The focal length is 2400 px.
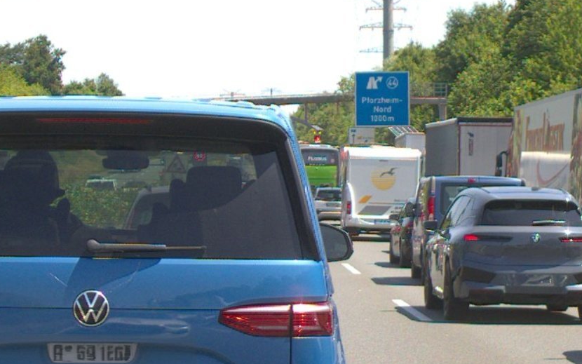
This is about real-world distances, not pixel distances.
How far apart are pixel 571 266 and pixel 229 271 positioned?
21125mm

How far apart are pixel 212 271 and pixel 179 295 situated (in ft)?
0.48

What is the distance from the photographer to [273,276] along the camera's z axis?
28.2ft

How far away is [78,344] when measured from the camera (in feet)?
28.0

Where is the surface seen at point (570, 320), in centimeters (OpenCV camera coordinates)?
(348, 171, 3003)

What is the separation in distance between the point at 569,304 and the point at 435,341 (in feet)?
16.0

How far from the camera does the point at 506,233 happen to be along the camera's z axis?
29497 millimetres

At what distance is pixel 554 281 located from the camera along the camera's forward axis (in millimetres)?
29355

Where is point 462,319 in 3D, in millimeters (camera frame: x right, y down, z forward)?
(2134, 1700, 29960)

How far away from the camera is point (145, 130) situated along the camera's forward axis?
864 cm

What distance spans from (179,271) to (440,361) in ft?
45.3

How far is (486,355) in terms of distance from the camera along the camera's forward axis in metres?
23.3

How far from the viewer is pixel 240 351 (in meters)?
8.55

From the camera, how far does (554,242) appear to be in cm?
2933

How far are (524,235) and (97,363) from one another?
2115cm

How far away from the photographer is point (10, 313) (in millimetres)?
8530

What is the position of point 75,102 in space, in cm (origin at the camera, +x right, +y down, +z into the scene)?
(-84, -31, 934)
